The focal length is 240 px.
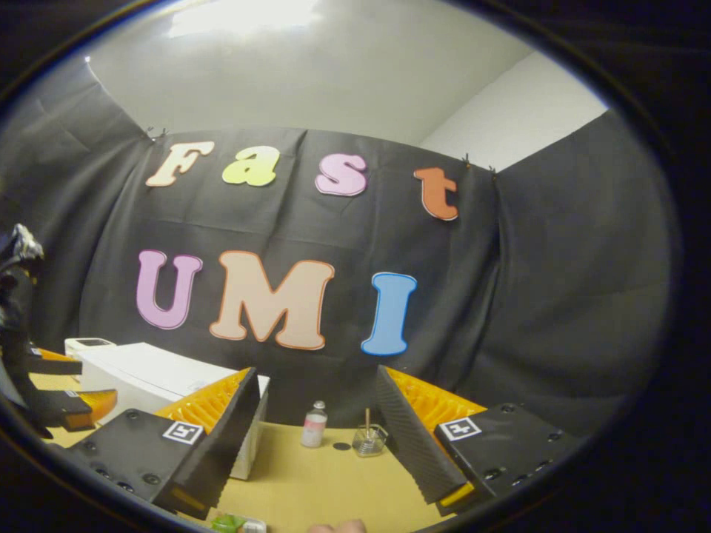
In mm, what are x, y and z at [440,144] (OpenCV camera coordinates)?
(728, -1107, 1616)

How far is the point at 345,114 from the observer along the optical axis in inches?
63.68

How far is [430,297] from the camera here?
0.804m

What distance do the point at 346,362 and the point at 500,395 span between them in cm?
57.7

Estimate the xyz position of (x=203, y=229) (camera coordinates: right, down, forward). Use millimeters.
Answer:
(-509, -149, 678)

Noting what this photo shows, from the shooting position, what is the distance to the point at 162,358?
426 millimetres

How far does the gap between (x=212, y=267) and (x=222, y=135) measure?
69.9cm

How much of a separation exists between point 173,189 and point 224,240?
0.361 meters

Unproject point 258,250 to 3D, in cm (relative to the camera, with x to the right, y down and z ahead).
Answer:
(-30.6, -5.9, 71.1)

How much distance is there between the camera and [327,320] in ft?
2.340

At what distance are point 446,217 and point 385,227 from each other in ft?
0.874

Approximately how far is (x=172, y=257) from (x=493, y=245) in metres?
1.217

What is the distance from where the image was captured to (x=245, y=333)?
2.113ft

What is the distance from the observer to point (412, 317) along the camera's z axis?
77.5cm

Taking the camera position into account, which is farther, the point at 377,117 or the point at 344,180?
the point at 377,117

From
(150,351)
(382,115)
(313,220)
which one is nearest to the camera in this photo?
(150,351)

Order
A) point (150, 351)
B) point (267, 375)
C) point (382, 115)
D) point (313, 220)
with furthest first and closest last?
point (382, 115) → point (313, 220) → point (267, 375) → point (150, 351)

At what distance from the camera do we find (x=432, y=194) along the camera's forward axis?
88.7cm

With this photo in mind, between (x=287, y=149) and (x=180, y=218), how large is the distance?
1.713ft

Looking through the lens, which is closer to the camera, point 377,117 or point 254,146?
point 254,146

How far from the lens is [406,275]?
79.6 cm

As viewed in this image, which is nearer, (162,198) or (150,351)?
(150,351)

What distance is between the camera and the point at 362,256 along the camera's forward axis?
0.783m
